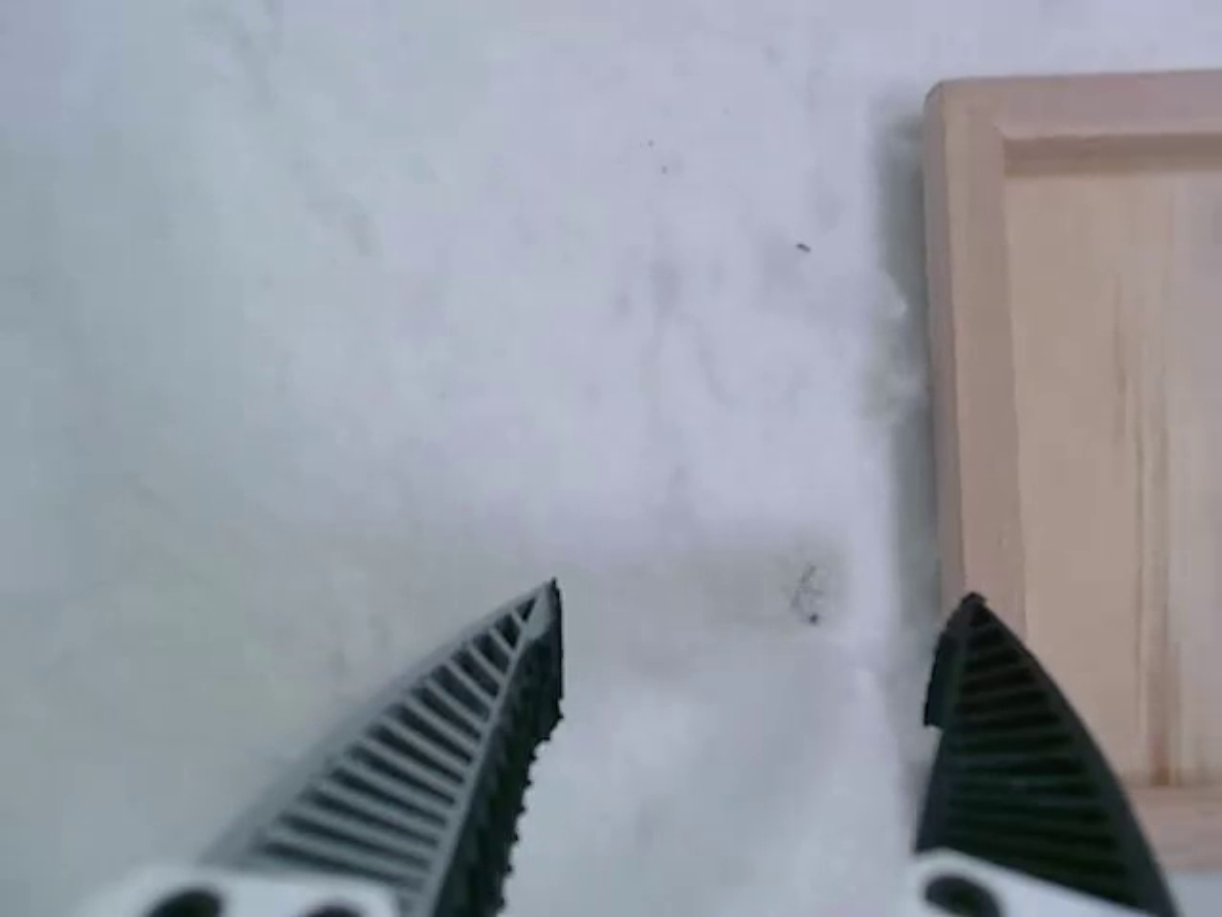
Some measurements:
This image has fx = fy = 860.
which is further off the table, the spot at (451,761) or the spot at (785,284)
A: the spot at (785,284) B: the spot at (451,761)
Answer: B
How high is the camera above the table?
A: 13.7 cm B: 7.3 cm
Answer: A
